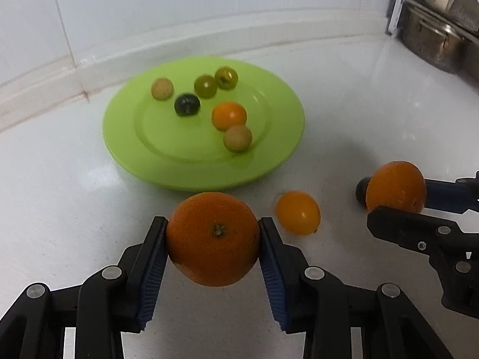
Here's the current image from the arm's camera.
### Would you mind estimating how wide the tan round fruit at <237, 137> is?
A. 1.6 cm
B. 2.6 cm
B.

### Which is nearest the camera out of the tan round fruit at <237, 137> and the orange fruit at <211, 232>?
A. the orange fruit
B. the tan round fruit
A.

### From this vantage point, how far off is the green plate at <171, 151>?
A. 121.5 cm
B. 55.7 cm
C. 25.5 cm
C.

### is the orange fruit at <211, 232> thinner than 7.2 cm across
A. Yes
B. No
A.

